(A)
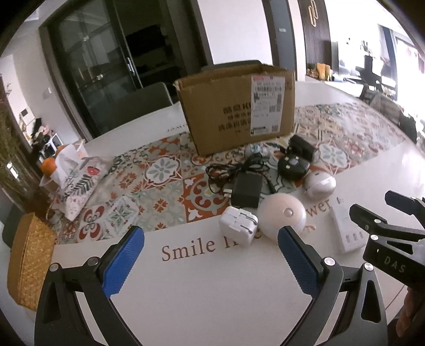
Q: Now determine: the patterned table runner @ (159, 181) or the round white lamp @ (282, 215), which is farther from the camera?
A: patterned table runner
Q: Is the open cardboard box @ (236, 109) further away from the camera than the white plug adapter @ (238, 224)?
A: yep
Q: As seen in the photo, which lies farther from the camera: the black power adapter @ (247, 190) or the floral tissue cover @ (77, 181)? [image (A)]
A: floral tissue cover
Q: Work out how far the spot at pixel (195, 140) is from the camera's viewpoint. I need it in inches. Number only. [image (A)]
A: 12.2
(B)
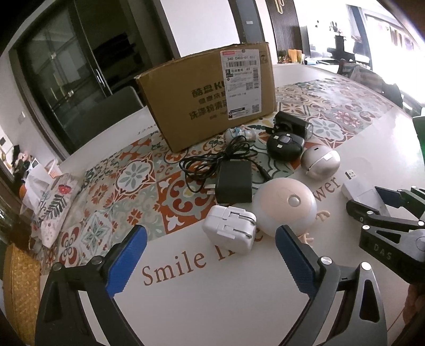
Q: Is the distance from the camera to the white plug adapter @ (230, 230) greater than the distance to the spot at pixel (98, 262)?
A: yep
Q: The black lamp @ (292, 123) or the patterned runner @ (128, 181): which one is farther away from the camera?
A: patterned runner
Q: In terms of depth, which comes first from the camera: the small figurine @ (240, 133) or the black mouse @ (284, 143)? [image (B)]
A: black mouse
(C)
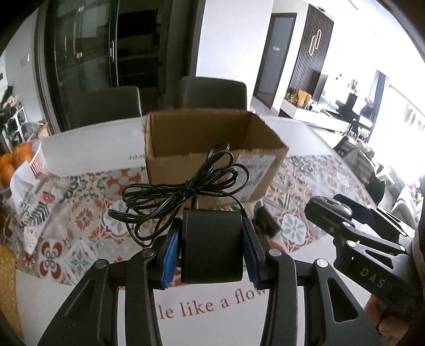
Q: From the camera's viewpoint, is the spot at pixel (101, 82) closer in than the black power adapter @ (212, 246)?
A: nope
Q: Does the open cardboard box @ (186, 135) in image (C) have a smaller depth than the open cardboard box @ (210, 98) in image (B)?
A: nope
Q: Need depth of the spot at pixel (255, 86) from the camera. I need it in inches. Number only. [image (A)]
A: 10.0
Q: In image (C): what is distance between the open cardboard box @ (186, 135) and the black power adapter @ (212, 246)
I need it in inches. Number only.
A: 11.6
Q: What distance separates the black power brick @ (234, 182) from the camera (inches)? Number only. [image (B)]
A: 7.2
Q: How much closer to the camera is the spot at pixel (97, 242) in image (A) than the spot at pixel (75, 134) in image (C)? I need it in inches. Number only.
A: 8.5
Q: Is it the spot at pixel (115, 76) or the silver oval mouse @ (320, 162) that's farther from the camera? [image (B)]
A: spot at pixel (115, 76)
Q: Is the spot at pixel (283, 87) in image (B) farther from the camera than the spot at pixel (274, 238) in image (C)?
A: yep
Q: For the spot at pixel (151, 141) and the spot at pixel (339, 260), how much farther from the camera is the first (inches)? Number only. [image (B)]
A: 9.5
